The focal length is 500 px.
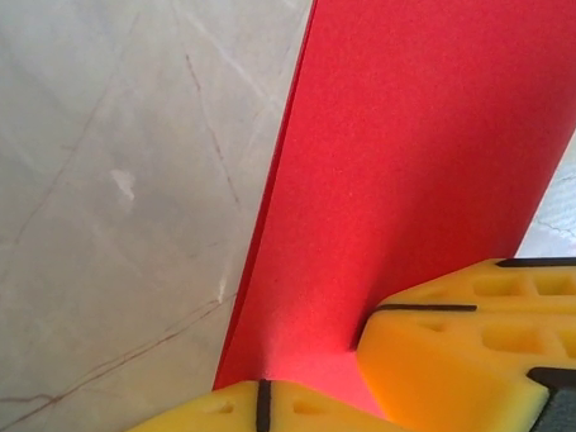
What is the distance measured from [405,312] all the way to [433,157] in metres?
0.033

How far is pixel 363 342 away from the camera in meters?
0.111

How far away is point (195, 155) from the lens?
0.199 feet

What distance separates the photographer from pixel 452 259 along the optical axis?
13.0 cm

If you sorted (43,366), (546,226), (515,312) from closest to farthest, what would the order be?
1. (43,366)
2. (515,312)
3. (546,226)

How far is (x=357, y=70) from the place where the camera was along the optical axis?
7.6 cm

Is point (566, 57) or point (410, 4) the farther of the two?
point (566, 57)

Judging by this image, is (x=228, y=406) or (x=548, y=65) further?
(x=548, y=65)

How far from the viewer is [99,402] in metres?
0.066

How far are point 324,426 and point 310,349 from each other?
1.14 inches

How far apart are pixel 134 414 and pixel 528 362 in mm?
65

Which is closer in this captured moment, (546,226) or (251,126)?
(251,126)

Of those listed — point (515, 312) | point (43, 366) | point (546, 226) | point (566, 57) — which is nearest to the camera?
point (43, 366)

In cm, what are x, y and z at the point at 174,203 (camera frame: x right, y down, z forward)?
(-1.4, -0.2, 6.1)

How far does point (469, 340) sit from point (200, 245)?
0.057 m

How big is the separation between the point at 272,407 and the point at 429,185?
0.057 metres

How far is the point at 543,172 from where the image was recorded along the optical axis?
154 mm

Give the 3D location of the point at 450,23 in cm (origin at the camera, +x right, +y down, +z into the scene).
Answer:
(2.8, -3.4, 8.8)

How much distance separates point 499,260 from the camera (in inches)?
5.31

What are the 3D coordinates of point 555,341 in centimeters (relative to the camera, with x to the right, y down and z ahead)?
(4.8, 2.3, 9.3)

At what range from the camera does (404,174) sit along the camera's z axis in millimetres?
98

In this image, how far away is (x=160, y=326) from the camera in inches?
2.68
